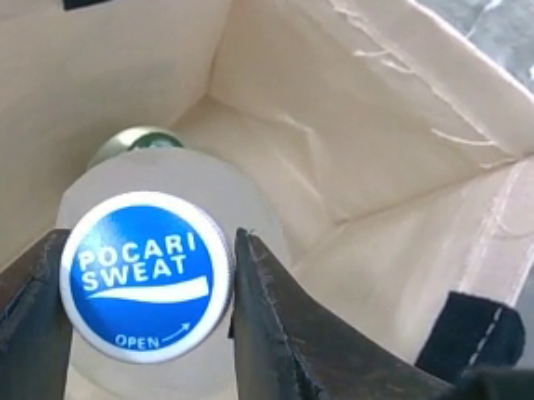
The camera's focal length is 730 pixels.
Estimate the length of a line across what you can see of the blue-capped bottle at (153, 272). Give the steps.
Real span ≈ 6.0 cm
Edges: (102, 386), (208, 154)
Span in pixels = √((208 − 102)² + (386 − 154)²) = 255 px
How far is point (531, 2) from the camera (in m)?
0.54
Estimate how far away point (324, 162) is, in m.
0.43
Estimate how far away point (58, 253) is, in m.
0.13
